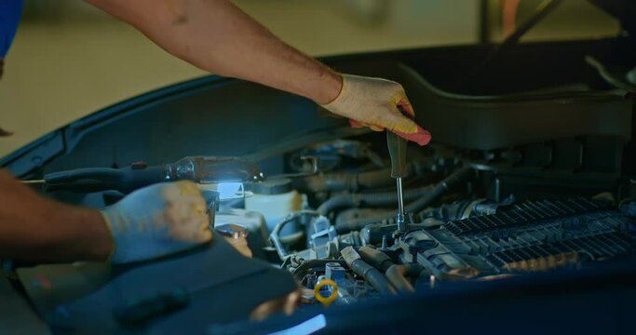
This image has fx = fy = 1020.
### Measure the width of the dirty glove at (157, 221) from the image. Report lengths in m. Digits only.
0.12

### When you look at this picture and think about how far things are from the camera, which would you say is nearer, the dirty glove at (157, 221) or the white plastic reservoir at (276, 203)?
dirty glove

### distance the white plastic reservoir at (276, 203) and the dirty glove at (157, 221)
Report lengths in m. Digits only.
0.56

